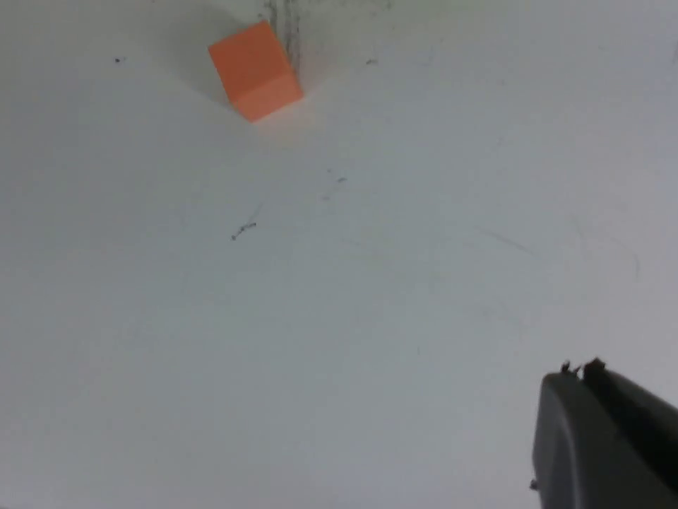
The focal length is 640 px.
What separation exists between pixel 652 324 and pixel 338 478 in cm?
17.5

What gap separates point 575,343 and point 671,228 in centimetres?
7.4

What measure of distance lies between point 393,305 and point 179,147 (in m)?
0.16

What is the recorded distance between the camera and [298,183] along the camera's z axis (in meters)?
0.36

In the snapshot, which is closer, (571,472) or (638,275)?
(571,472)

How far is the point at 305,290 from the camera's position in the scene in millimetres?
353

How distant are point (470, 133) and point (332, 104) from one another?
80 mm

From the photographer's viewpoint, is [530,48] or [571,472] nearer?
[571,472]

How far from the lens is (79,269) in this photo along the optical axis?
15.06 inches

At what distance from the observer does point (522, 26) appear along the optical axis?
13.93 inches

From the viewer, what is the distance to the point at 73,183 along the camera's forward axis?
0.39 metres

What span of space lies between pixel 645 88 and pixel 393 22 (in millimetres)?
139

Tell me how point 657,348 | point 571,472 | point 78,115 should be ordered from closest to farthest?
point 571,472 → point 657,348 → point 78,115

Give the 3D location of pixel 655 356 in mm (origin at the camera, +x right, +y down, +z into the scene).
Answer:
(152, 49, 311)

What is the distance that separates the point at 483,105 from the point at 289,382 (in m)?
0.18

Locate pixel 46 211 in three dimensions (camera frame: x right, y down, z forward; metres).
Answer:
(-0.180, -0.026, 0.393)

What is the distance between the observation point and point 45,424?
0.37 meters

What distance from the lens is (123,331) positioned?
0.37 m

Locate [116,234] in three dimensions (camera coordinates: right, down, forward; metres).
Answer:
(-0.133, -0.012, 0.381)

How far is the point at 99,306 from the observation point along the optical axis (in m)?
0.38

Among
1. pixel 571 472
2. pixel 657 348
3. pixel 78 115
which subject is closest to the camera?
pixel 571 472

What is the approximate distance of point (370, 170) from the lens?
1.176 ft
